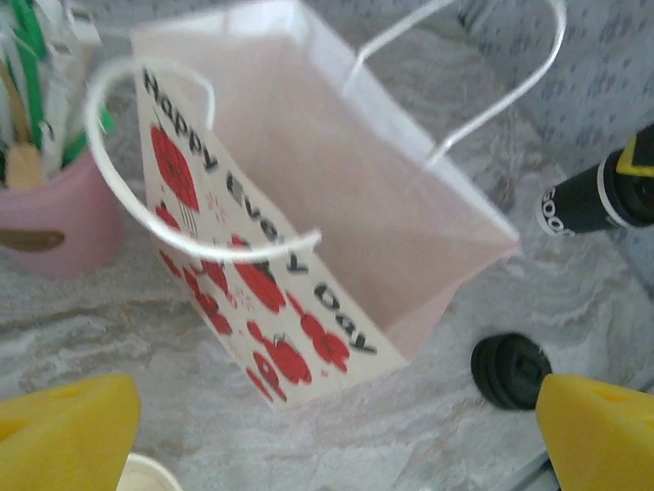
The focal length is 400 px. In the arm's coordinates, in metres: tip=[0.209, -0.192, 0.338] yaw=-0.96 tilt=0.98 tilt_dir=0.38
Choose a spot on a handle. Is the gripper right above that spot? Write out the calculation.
Handle: pixel (165, 63)
Spot straight below the gripper: (226, 445)
Error right in the image ≈ -0.075 m
Error up in the image ≈ 0.174 m
Image right, in the arm's axes = (cos(yaw), sin(yaw)) = (cos(-0.96), sin(-0.96)) = (0.574, -0.819)
Image up, in the arm's axes = (-sin(yaw), cos(yaw)) = (0.819, 0.574)
Move = error right × image right + error up × image up = -0.075 × (0.574, -0.819) + 0.174 × (0.819, 0.574) = (0.099, 0.161) m
New position = tip + move = (0.209, -0.192) + (0.099, 0.161) = (0.308, -0.031) m
Length of the move = √(0.099² + 0.161²) = 0.189 m
Lined up (within 0.02 m)? 0.189 ≥ 0.02, so no
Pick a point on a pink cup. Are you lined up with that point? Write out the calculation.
Pink cup: pixel (76, 205)
Spot straight below the gripper: (226, 445)
Error right in the image ≈ -0.141 m
Error up in the image ≈ 0.159 m
Image right, in the arm's axes = (cos(yaw), sin(yaw)) = (cos(-0.96), sin(-0.96)) = (0.574, -0.819)
Image up, in the arm's axes = (-sin(yaw), cos(yaw)) = (0.819, 0.574)
Move = error right × image right + error up × image up = -0.141 × (0.574, -0.819) + 0.159 × (0.819, 0.574) = (0.049, 0.207) m
New position = tip + move = (0.209, -0.192) + (0.049, 0.207) = (0.258, 0.015) m
Length of the move = √(0.049² + 0.207²) = 0.213 m
Lined up (within 0.02 m)? 0.213 ≥ 0.02, so no
